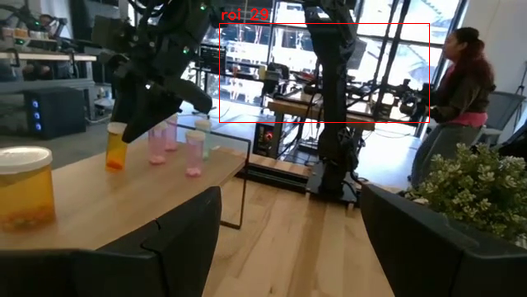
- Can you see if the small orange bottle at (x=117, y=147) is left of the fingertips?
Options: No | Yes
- Yes
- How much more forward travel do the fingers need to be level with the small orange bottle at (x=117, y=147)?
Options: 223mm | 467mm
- 223mm
